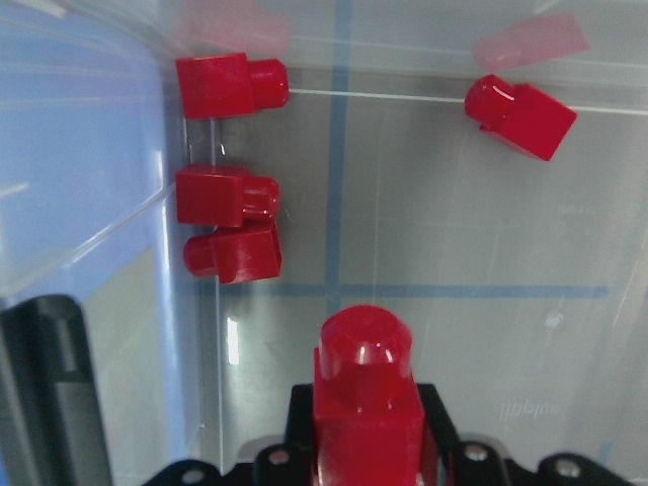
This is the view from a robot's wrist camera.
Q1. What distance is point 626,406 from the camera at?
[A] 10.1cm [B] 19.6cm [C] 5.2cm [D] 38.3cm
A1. D

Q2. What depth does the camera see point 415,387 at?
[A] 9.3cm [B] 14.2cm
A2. B

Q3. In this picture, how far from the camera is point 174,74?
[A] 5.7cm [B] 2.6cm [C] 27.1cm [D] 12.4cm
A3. C

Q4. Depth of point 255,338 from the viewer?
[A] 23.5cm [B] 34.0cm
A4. B

